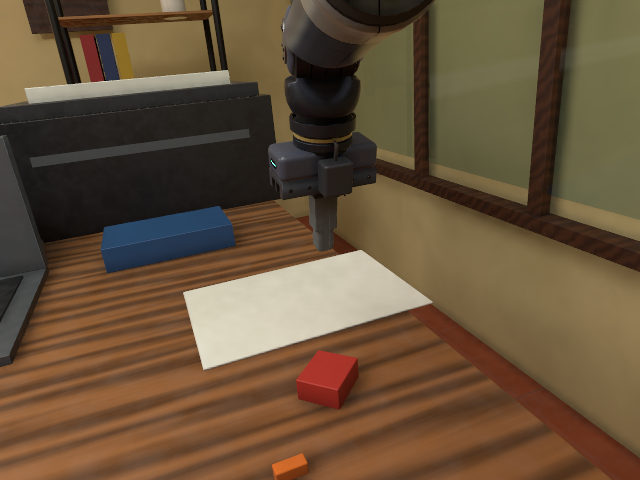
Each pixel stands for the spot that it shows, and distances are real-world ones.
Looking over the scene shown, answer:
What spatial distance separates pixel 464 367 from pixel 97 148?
1.12 metres

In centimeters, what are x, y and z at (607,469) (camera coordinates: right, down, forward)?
(82.9, 66.1, 132.0)

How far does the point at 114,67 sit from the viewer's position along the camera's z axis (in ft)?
7.32

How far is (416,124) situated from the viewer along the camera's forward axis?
1.97 metres

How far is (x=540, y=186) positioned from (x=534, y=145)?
0.13 m

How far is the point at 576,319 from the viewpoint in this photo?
145.7 centimetres

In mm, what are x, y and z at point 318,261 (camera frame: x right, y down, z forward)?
(-3, 47, 1004)

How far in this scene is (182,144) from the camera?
1.35m

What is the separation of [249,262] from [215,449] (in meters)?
0.54

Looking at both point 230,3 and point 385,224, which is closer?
point 385,224

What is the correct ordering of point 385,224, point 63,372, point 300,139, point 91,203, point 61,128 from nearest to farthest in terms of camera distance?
point 300,139
point 63,372
point 61,128
point 91,203
point 385,224

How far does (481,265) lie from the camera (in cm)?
184.3

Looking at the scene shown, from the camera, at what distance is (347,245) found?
3075 millimetres

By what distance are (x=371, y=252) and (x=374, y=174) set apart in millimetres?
2311

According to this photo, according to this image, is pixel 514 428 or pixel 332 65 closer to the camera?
pixel 332 65

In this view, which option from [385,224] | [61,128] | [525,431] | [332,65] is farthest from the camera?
[385,224]

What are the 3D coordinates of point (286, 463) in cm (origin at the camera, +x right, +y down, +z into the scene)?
(-3.6, 23.8, 48.7)

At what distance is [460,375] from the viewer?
62.0 centimetres

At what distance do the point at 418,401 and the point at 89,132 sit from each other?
1122 millimetres

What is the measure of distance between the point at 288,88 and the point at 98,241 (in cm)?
101.9

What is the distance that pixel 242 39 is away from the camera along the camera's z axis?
3153mm

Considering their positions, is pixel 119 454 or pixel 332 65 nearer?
pixel 332 65

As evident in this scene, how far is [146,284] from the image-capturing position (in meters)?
0.98
